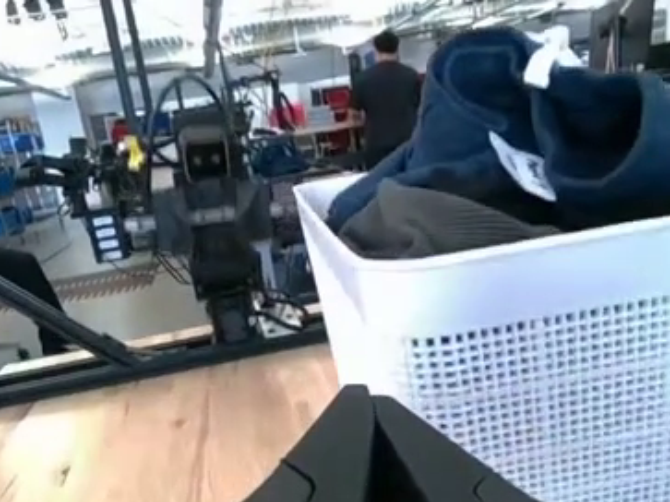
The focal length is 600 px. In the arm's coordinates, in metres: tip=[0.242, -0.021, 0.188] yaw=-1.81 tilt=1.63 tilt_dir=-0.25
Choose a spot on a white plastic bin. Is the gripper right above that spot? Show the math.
White plastic bin: pixel (523, 338)
Spot straight below the gripper: below the picture
Offset right in the picture ≈ 0.054 m
Offset up in the picture ≈ 0.077 m
Picture right, in the arm's axes = (cos(yaw), sin(yaw)) = (cos(-1.81), sin(-1.81)) = (-0.237, -0.972)
Picture up, in the arm's axes = (-sin(yaw), cos(yaw)) = (0.972, -0.237)
Move = offset right · picture right + offset up · picture up = 0.054 · (-0.237, -0.972) + 0.077 · (0.972, -0.237) = (0.062, -0.071) m
Target = tip + move = (0.242, -0.021) + (0.062, -0.071) = (0.304, -0.092) m
Distance to move = √(0.062² + (-0.071)²) = 0.094 m
Lined up (within 0.02 m)? 0.094 ≥ 0.02, so no
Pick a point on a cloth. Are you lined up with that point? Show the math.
Cloth: pixel (610, 130)
Spot straight below the gripper: below the picture
Offset right in the picture ≈ 0.135 m
Offset up in the picture ≈ 0.188 m
Picture right, in the arm's axes = (cos(yaw), sin(yaw)) = (cos(-1.81), sin(-1.81)) = (-0.237, -0.972)
Picture up, in the arm's axes = (-sin(yaw), cos(yaw)) = (0.972, -0.237)
Move = offset right · picture right + offset up · picture up = 0.135 · (-0.237, -0.972) + 0.188 · (0.972, -0.237) = (0.151, -0.176) m
Target = tip + move = (0.242, -0.021) + (0.151, -0.176) = (0.393, -0.197) m
Distance to move = √(0.151² + (-0.176)²) = 0.232 m
Lined up (within 0.02 m)? 0.232 ≥ 0.02, so no
